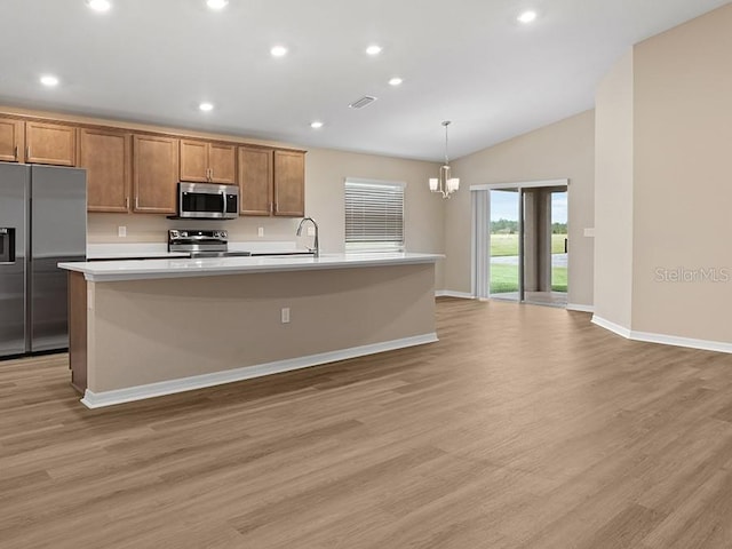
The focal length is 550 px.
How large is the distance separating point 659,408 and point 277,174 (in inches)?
206

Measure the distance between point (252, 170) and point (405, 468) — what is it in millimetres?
5157

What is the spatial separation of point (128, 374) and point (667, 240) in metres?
4.96

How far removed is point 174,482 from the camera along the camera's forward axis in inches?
92.8

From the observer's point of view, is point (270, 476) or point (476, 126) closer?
point (270, 476)

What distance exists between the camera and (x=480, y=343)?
5445 millimetres

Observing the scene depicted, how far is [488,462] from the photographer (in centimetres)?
256

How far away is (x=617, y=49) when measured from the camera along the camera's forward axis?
5.69 metres

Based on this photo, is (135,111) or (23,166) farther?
(135,111)

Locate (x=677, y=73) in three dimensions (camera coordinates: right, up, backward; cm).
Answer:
(299, 192, -528)

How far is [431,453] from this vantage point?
2678 mm

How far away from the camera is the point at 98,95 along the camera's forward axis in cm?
536

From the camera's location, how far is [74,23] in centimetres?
403

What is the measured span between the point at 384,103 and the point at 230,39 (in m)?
2.44

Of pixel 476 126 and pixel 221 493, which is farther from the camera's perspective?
pixel 476 126

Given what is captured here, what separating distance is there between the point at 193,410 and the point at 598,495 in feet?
7.55

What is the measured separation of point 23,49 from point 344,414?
3808 mm

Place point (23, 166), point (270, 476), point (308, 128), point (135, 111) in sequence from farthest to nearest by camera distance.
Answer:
point (308, 128), point (135, 111), point (23, 166), point (270, 476)

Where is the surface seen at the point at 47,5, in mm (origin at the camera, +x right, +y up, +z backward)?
(-2177, 1841, -3766)

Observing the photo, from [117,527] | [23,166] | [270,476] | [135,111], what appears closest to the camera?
[117,527]

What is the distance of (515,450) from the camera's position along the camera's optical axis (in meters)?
2.71

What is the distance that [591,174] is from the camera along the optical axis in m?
7.88

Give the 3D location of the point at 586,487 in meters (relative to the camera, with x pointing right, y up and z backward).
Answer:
(0.92, -0.89, -2.29)
